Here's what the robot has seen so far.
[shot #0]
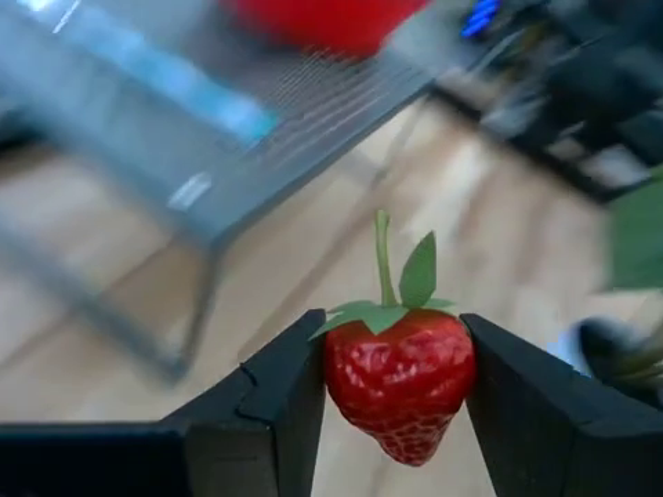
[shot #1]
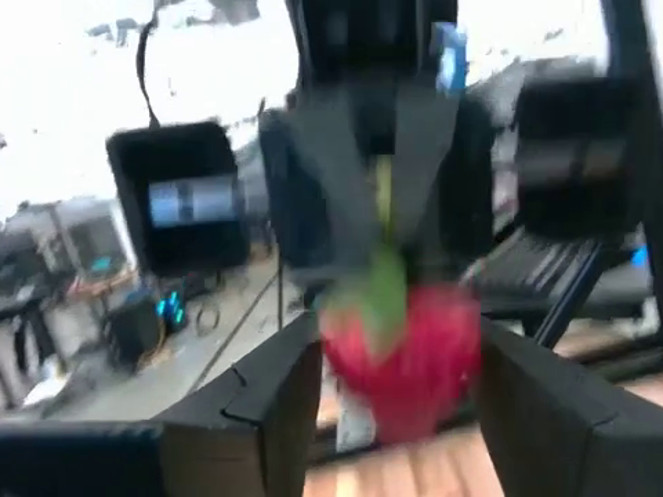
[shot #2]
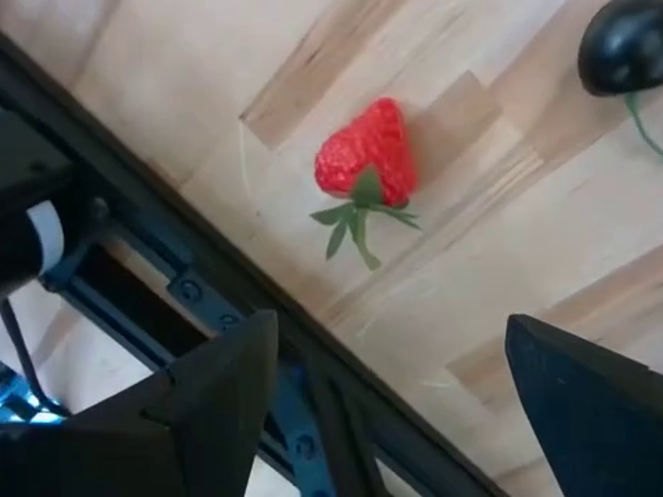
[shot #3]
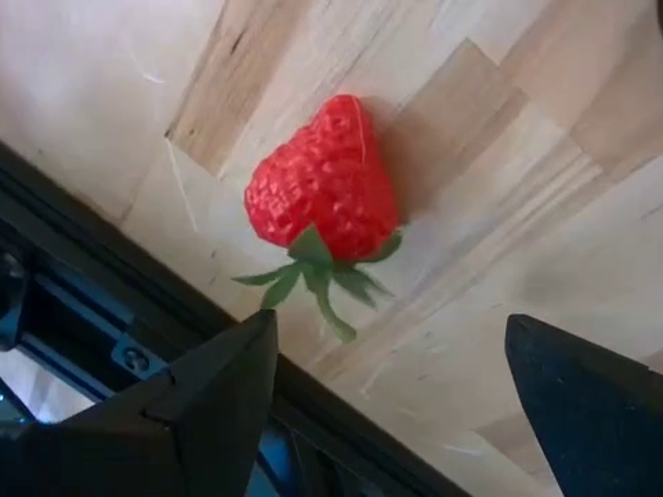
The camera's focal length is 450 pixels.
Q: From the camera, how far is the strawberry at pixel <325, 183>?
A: Somewhere near 8.8 centimeters.
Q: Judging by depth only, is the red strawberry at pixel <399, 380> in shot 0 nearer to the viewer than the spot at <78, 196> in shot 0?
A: Yes.
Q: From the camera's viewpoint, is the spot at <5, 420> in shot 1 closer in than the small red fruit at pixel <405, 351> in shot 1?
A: No.
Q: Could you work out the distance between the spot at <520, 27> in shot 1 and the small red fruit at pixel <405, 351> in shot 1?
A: They're about 452.6 centimeters apart.
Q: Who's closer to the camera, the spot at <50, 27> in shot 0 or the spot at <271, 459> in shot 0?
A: The spot at <271, 459> in shot 0, I think.
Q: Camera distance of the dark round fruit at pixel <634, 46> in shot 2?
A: Roughly 10.8 centimeters.
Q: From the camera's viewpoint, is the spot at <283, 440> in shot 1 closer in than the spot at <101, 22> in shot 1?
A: Yes.
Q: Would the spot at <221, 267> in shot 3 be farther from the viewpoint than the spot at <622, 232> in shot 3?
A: Yes.
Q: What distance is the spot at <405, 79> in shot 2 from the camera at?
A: It's roughly 14.6 centimeters from the lens.
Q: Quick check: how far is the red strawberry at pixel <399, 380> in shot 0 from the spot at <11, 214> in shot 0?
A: approx 32.0 centimeters
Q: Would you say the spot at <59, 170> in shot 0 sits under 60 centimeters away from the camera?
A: Yes.
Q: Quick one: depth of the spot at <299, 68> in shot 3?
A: Somewhere near 10.2 centimeters.
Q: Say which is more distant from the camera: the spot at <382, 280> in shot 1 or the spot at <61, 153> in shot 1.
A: The spot at <61, 153> in shot 1, by depth.
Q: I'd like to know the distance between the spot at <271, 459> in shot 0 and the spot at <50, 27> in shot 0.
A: 24.3 centimeters
